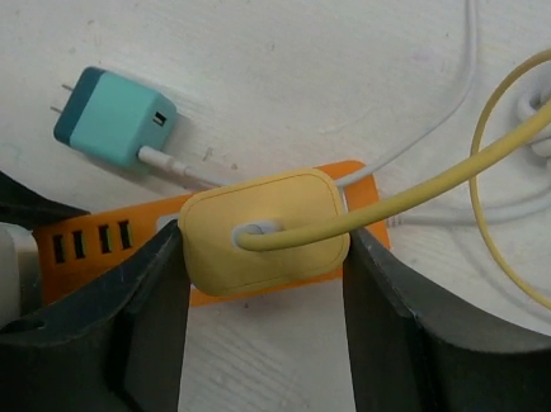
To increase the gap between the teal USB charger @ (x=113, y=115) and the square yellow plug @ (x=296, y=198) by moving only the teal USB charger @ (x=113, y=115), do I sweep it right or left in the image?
left

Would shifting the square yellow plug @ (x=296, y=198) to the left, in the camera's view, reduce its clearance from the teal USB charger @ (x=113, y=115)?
yes

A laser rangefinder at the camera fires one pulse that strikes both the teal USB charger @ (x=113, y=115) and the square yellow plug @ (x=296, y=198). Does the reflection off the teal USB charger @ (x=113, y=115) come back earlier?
no

